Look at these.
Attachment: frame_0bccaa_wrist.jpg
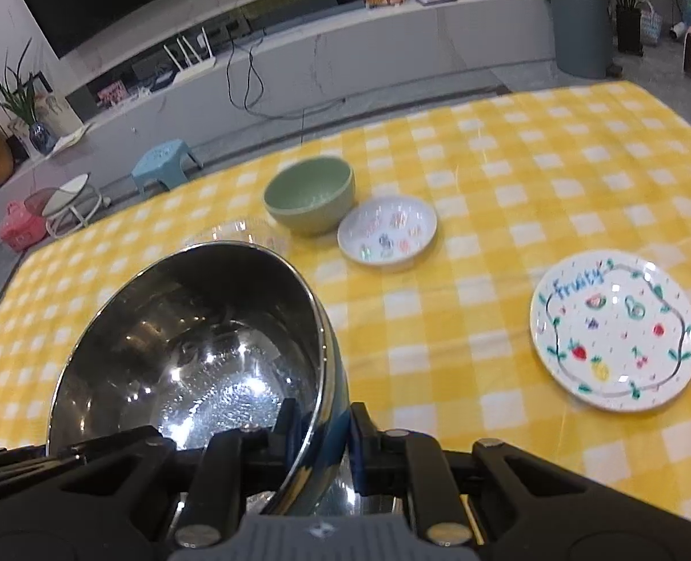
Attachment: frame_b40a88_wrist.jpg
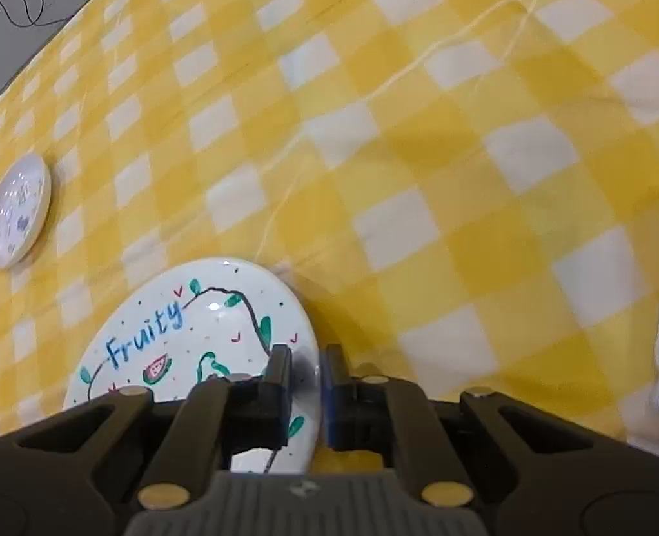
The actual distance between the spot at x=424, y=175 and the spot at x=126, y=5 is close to 33.3 centimetres.
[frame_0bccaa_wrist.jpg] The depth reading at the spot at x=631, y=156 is 41.0 centimetres.
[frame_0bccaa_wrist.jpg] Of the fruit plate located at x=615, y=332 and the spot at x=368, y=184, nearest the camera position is the fruit plate located at x=615, y=332.
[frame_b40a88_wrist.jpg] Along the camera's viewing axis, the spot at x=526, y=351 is 16.0 centimetres out.
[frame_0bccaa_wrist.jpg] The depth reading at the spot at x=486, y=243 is 38.2 centimetres.
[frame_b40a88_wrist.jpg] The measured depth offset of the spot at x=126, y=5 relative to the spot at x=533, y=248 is 18.8 centimetres.
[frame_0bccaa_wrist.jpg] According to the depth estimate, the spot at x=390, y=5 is 150.0 centimetres from the camera.
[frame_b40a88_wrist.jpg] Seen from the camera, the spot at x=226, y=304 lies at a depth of 18.2 centimetres.
